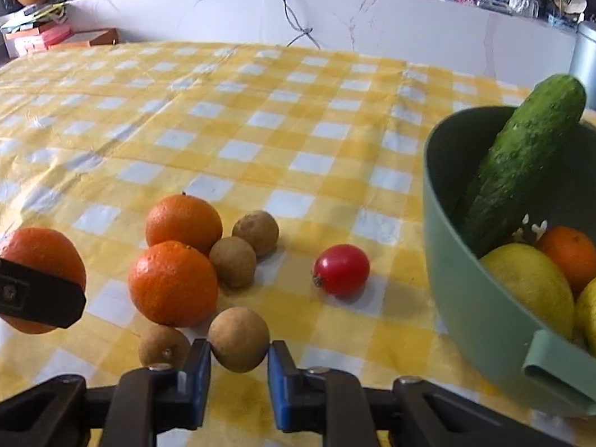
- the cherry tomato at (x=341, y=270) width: 0.030 meters
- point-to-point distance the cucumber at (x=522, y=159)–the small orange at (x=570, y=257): 0.064 meters
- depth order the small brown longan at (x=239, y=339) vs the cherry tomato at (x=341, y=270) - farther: the cherry tomato
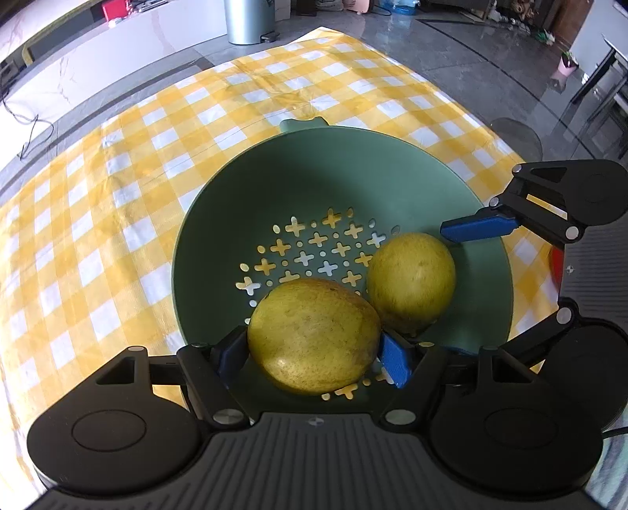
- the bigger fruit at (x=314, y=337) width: 0.057 meters
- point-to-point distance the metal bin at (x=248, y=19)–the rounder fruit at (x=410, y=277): 1.477 meters
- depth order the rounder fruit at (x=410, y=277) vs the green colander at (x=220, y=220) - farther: the green colander
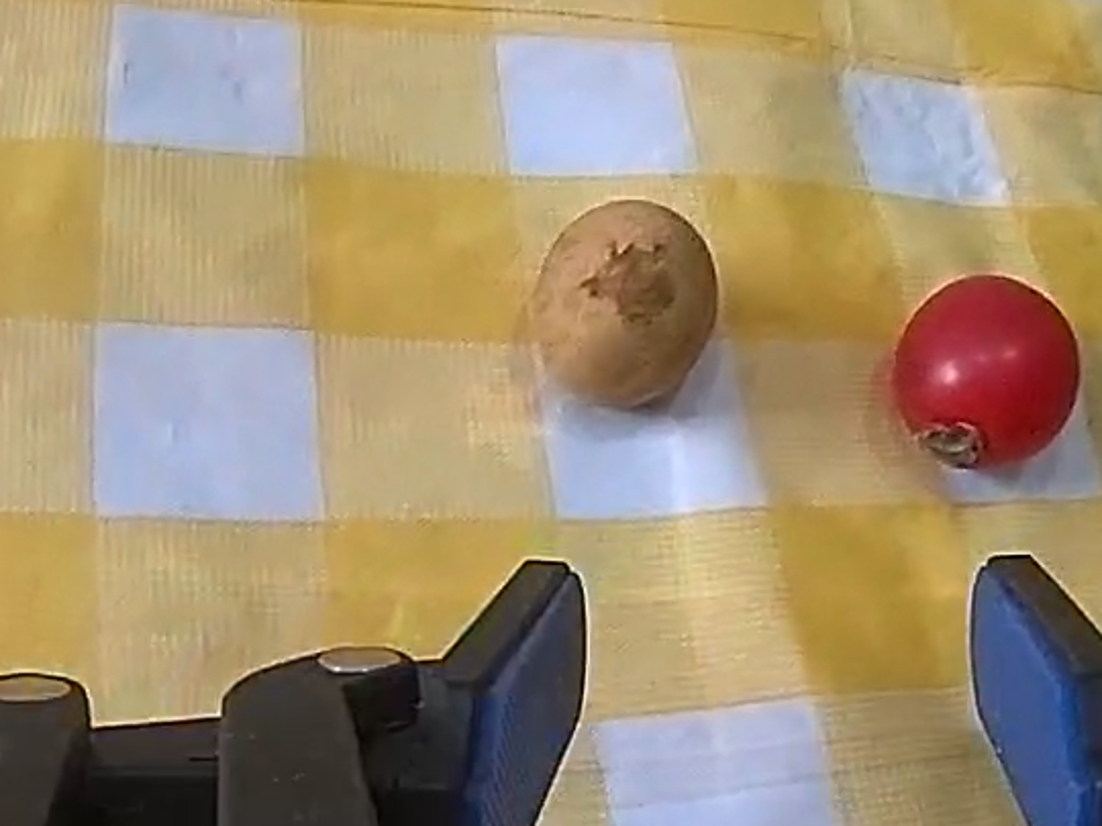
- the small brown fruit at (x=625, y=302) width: 0.026 meters
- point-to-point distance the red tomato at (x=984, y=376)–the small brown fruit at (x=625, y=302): 0.055 meters
